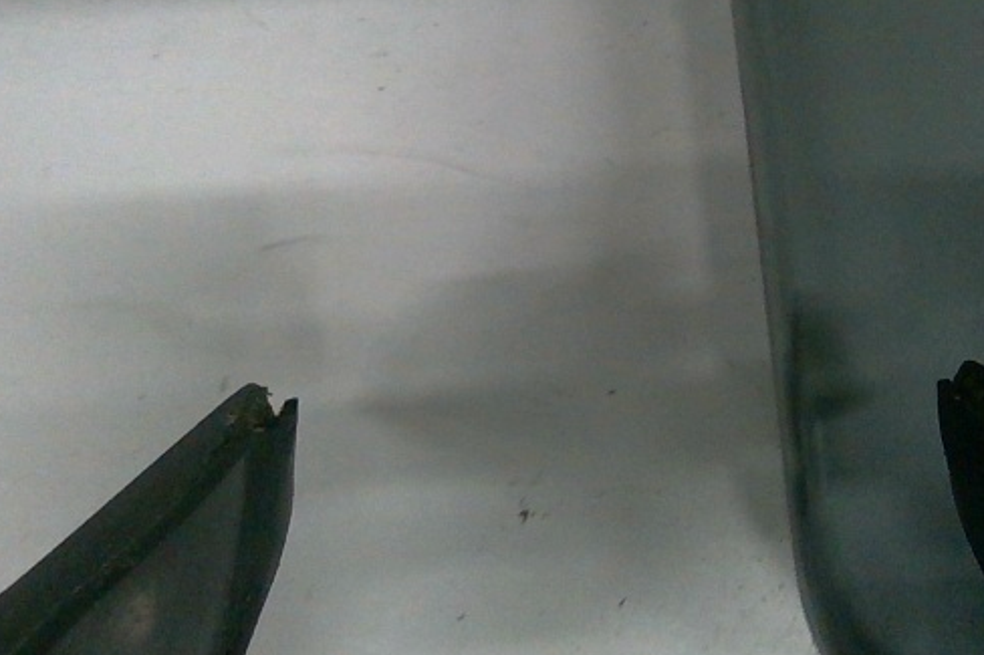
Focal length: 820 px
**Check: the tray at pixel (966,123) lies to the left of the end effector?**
no

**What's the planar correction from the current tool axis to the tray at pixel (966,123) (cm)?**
right: 5.4 centimeters / up: 2.2 centimeters

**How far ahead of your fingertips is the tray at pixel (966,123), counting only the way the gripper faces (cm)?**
3.6 centimeters

